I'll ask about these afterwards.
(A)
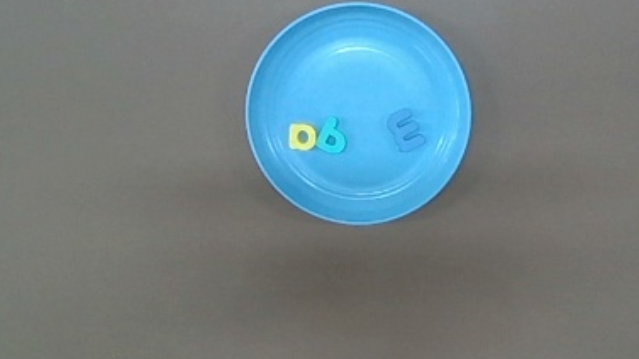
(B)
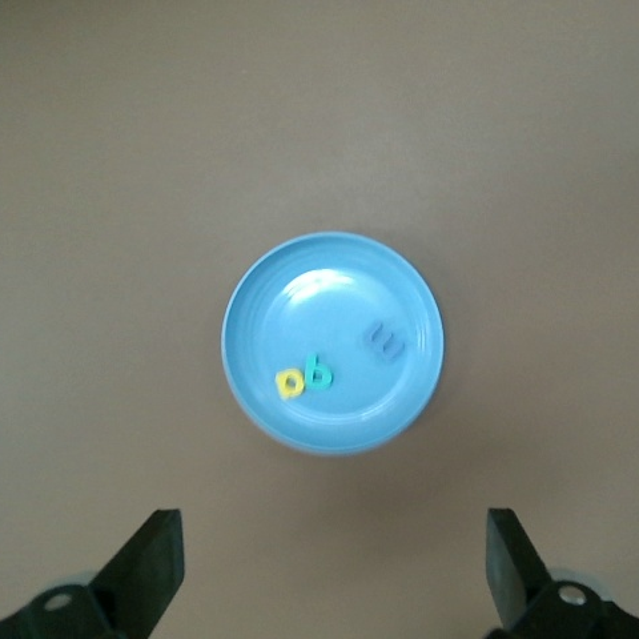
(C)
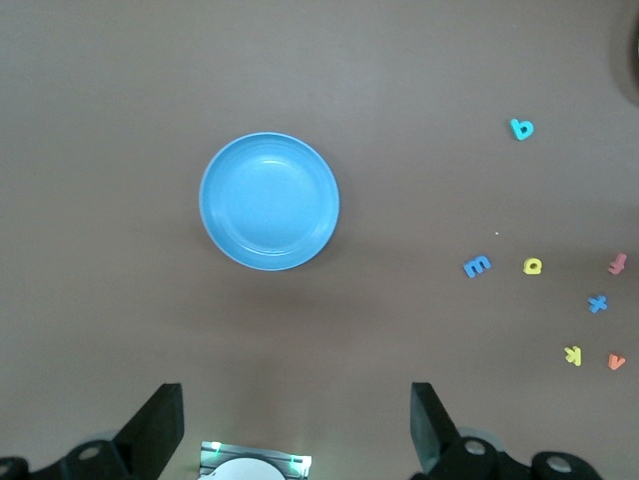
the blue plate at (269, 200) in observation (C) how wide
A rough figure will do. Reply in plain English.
I'd put it at 0.20 m.
